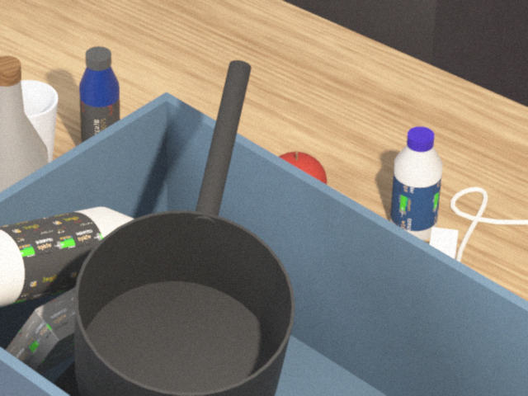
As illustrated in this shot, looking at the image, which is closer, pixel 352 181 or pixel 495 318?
pixel 495 318

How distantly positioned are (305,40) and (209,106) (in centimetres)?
18.9

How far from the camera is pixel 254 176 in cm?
227.1

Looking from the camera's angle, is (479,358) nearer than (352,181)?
Yes

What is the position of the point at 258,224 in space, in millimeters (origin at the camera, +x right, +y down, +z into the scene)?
(-6, 28, 2305)

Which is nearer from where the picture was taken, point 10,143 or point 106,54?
point 10,143

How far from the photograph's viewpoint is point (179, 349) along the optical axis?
82.12 inches

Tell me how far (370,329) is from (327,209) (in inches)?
5.48

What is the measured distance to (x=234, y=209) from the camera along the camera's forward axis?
2.323 m

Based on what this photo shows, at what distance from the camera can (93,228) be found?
216.5 centimetres

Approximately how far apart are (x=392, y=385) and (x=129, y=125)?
0.384m

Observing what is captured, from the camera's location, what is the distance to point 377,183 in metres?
2.569

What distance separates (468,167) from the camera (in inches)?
102.24

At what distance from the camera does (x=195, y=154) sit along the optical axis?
232.6 cm

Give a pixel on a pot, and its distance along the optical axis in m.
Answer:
(186, 294), 2.122 m

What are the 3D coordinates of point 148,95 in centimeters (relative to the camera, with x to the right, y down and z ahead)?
(-14.2, -12.6, 269.3)

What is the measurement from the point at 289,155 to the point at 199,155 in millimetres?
204

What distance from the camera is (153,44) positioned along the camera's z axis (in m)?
2.778
